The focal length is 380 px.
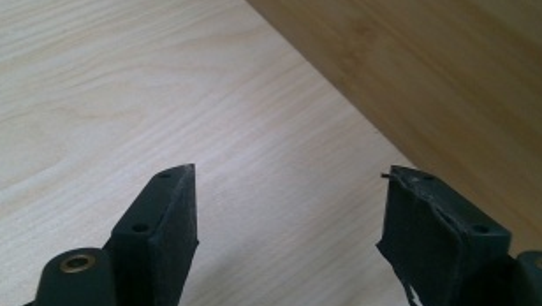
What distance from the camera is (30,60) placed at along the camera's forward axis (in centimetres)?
15.9

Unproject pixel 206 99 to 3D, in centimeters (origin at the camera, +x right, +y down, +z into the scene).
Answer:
(-2.6, -2.1, 15.3)

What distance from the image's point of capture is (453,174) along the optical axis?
12.7 centimetres

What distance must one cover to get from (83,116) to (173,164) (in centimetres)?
4.2

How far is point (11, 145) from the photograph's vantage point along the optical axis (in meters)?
0.14

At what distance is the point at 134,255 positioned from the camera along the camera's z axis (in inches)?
2.65

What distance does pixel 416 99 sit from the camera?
126 millimetres

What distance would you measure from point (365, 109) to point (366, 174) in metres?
0.03

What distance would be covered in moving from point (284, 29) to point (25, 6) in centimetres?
12.1

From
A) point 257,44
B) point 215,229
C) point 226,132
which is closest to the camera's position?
point 215,229

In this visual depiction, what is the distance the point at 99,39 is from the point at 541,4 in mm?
158

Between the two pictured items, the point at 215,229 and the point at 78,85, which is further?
the point at 78,85

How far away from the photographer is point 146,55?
16.4 cm

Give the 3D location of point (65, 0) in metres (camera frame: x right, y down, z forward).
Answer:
(-0.097, -0.072, 0.181)

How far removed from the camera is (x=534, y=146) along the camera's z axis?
10.0 centimetres

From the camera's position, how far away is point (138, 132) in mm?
142

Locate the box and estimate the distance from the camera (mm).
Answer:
[449, 69], 110 mm

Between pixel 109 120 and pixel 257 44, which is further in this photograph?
pixel 257 44
